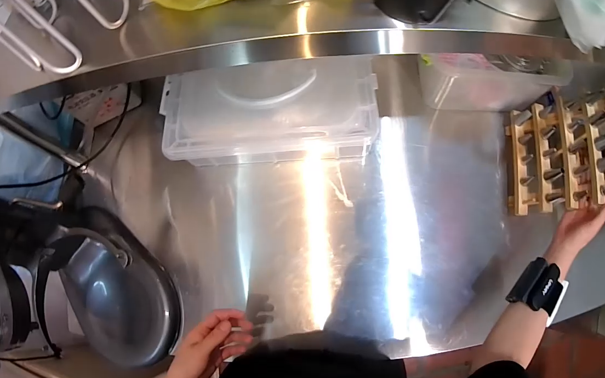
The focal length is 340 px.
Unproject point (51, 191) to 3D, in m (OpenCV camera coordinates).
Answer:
(-0.541, 0.018, 0.580)

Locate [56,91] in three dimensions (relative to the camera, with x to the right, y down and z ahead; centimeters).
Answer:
(-47.8, -17.4, 50.2)

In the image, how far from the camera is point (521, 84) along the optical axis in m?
0.508

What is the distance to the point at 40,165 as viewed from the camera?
21.50 inches

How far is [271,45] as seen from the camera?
54.3 cm

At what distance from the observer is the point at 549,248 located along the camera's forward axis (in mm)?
420

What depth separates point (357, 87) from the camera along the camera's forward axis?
501 millimetres

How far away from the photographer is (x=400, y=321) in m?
2.328

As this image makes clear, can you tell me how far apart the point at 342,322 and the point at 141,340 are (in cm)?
36.3

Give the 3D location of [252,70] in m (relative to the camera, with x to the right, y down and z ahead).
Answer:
(-0.088, -0.202, 0.552)

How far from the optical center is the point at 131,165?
884 millimetres

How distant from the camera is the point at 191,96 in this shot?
56.7 cm

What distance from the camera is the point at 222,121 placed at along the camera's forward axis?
0.559m
